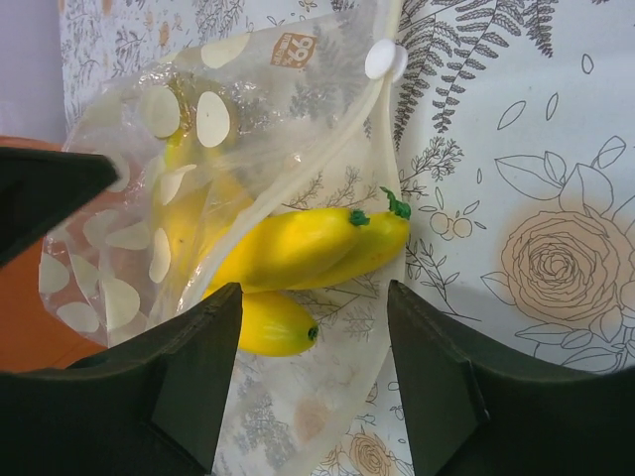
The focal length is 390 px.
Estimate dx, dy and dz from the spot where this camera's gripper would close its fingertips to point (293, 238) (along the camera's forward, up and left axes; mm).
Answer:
(11, 21, 9)

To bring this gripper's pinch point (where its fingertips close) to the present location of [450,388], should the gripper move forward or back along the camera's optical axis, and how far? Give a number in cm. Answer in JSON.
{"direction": "back", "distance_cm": 6.9}

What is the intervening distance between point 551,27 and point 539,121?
31 mm

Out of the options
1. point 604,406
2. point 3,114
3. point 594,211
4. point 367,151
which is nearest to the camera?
point 604,406

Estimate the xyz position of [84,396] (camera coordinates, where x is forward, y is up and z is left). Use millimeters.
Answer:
(50, -20, 30)

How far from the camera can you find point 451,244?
0.164 meters

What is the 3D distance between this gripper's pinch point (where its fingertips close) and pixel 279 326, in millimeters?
39

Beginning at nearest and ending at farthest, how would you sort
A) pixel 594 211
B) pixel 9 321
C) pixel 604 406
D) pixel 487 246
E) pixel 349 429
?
pixel 604 406, pixel 594 211, pixel 487 246, pixel 349 429, pixel 9 321

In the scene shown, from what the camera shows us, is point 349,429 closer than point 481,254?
No

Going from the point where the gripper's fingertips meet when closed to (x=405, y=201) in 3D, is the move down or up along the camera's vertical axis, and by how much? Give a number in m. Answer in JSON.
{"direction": "up", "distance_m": 0.038}

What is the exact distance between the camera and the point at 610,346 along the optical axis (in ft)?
0.416

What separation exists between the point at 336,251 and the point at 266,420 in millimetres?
180

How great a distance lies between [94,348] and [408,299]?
35.5cm

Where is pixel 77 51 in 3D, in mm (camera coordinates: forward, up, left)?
(548, 272, 341)

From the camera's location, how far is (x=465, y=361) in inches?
3.03

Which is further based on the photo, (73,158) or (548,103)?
(73,158)

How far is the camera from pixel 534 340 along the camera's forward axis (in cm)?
14.4

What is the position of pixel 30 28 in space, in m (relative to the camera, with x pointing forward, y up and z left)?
(0.617, 0.342, 0.460)

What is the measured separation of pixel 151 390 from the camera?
0.230 feet

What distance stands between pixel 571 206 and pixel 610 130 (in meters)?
0.026

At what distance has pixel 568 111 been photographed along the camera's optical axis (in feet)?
0.426

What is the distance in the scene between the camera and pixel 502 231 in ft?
0.489

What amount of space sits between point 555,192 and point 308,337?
0.117m

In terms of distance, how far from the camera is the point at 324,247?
155mm

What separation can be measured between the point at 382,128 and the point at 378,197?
0.108 ft

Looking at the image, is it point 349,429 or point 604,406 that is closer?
point 604,406

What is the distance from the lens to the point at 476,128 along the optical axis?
0.152 metres
